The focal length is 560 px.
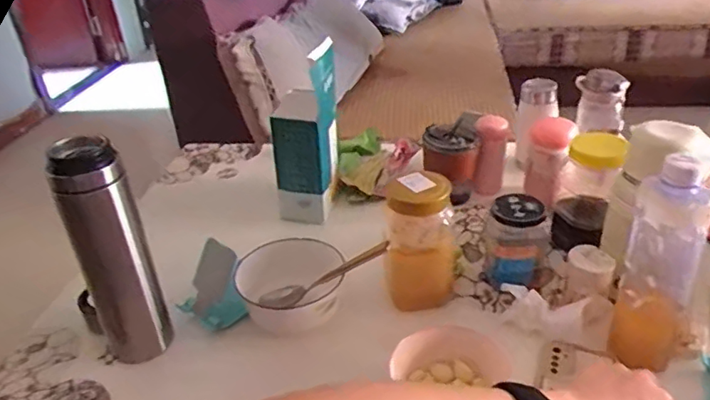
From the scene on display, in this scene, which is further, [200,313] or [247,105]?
[247,105]

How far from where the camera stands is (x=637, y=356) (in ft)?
1.888

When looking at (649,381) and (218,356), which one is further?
(218,356)

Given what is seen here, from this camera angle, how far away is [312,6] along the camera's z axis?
1833mm

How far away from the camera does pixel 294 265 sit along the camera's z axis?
2.303 ft

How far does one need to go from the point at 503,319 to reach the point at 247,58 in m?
0.934

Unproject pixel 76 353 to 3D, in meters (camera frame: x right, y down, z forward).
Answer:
(-0.328, 0.181, 0.658)

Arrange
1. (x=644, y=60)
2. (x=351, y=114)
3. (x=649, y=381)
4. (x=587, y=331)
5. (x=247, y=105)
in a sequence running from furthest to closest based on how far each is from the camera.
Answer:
(x=644, y=60) → (x=351, y=114) → (x=247, y=105) → (x=587, y=331) → (x=649, y=381)

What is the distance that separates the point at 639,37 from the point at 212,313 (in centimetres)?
219.0

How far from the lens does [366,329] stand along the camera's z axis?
2.229 ft

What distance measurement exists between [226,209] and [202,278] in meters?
0.250

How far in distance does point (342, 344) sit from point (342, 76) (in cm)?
115.7

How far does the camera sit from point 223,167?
1055mm

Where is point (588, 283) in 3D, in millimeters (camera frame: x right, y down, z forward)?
(260, 93, 619)

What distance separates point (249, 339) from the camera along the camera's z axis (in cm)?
66.9

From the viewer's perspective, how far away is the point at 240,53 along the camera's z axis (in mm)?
1313

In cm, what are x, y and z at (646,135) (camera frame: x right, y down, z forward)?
(31.0, -6.9, 59.0)

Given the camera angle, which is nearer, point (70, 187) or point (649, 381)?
point (649, 381)

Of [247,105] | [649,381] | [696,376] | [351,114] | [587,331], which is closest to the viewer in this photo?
[649,381]

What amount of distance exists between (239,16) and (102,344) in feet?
4.130

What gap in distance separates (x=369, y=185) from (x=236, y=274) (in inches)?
12.82

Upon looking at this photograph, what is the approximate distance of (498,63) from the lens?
2.104 meters

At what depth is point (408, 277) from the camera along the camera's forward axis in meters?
0.651
